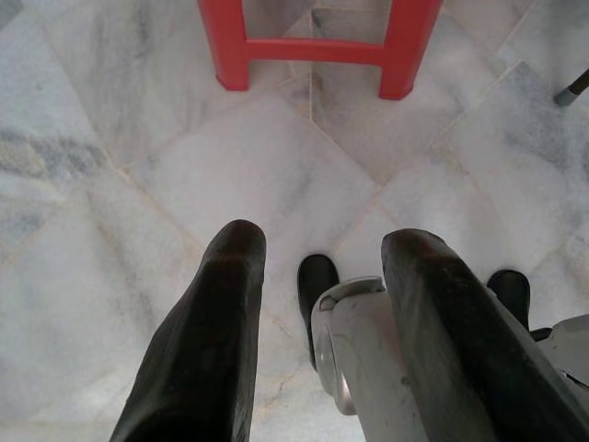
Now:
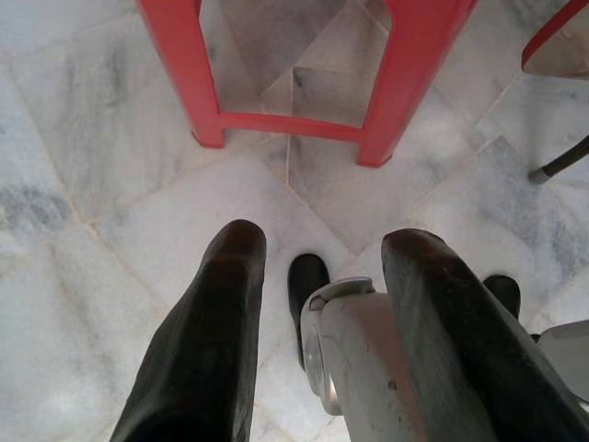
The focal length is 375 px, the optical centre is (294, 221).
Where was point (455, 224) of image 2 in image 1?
[480, 151]
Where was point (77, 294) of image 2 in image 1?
[114, 236]
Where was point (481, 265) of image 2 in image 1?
[509, 191]
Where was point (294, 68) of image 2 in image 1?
[313, 10]
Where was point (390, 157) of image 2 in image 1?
[411, 89]
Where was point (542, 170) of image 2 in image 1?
[568, 90]
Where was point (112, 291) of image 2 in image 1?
[147, 232]
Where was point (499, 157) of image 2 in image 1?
[521, 82]
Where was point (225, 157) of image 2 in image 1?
[250, 98]
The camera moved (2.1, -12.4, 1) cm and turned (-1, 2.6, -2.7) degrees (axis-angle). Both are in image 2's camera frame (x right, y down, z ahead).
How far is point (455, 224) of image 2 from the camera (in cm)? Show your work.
Same point in image 1: (480, 151)
Lens distortion: small
Without the rotation = (480, 151) rotated by (1, -2.6, 2.7) degrees = (463, 154)
Parallax in y = 154 - 224 = -70 px
Pixels from centre = 154 - 221 = -67 px
Depth = (focal length * move down - pixels from centre * move ahead) / parallax = (375 * (-12.4) - (-67) * 1) / (-70) = (-4650 - (-67)) / (-70) = -4583 / (-70) = 65.5 cm
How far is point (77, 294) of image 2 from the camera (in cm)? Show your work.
Same point in image 1: (114, 236)
Lens distortion: small
Without the rotation = (114, 236) rotated by (1, -2.6, 2.7) degrees = (92, 221)
Parallax in y = 221 - 294 = -73 px
Pixels from centre = 221 - 221 = 0 px
Depth = (focal length * move down - pixels from centre * move ahead) / parallax = (375 * (-12.4) - 0 * 1) / (-73) = (-4650 - 0) / (-73) = -4650 / (-73) = 63.7 cm
